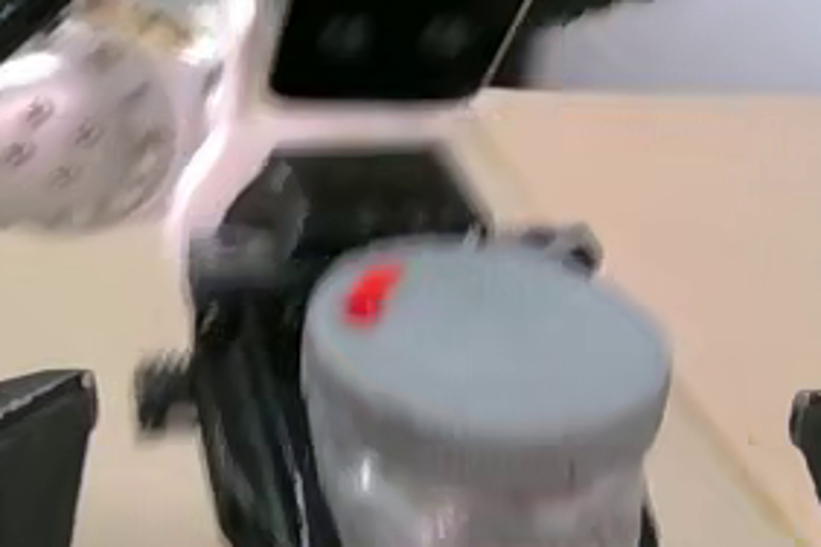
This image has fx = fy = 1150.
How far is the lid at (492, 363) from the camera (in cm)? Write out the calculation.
Physical size: about 4.9 cm
Opposite edges: (307, 342), (668, 383)
Size in pixels = sqrt((668 - 307)^2 + (383 - 342)^2) = 363 px
Depth = focal length * physical size / size in pixels = 1150 * 4.9 / 363 = 15.5 cm
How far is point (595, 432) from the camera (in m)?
0.150
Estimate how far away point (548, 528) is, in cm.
15.6
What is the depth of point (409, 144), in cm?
22.4
